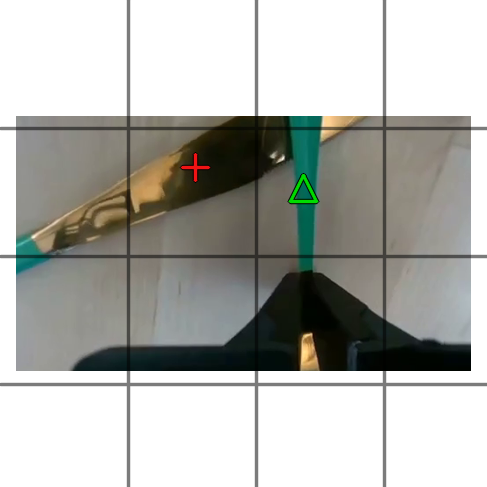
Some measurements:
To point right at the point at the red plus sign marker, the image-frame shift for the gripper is up.
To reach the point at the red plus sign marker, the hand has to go left.
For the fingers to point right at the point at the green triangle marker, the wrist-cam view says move up.
